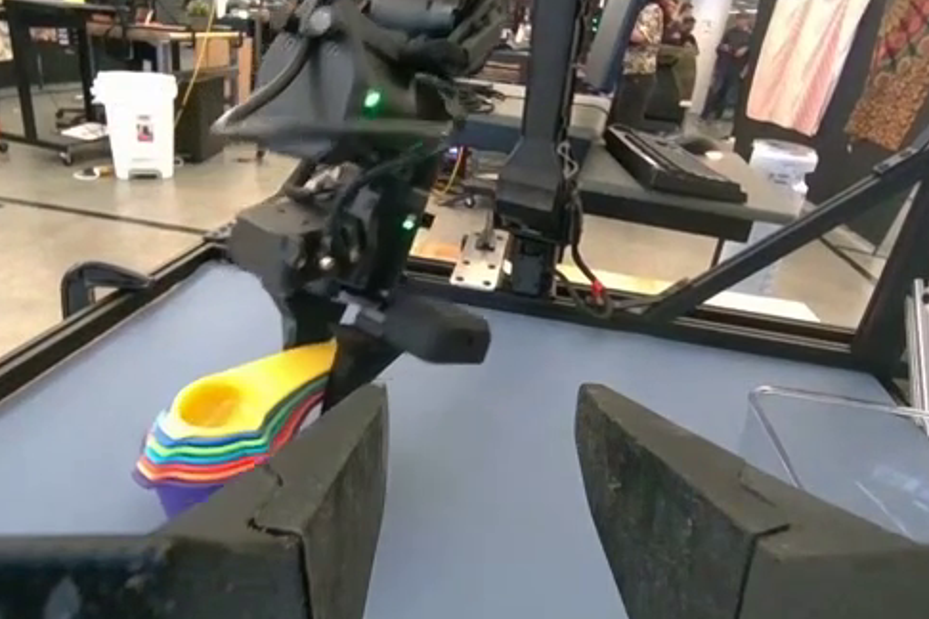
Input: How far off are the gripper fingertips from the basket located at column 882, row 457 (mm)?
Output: Around 446 millimetres.
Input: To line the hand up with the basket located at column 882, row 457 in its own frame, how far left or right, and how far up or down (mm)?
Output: Right by 303 millimetres, down by 190 millimetres.
